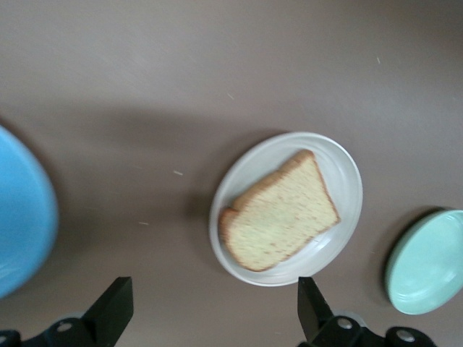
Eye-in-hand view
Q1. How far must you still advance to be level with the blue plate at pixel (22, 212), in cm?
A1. Approx. 8.9 centimetres.

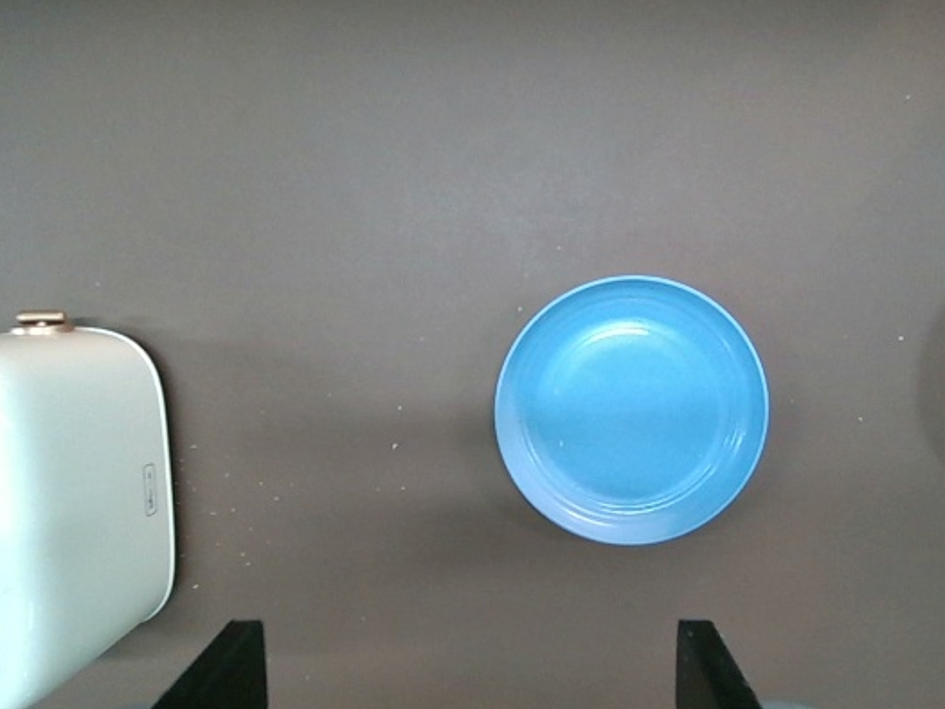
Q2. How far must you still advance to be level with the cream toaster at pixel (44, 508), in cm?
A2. Approx. 22.8 centimetres.

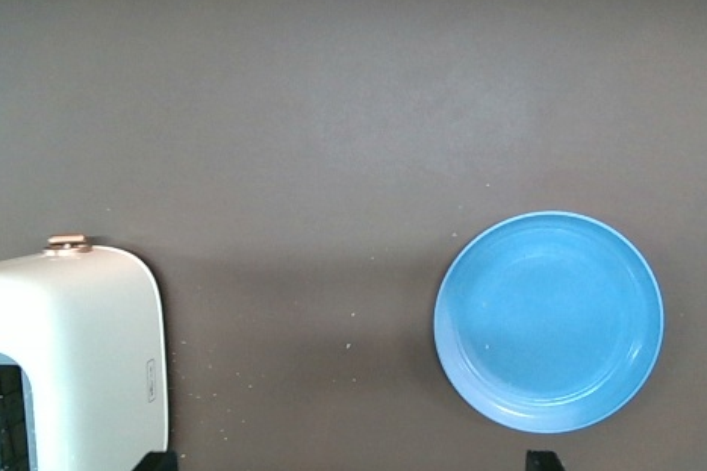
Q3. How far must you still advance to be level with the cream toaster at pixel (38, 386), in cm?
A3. Approx. 22.7 centimetres.

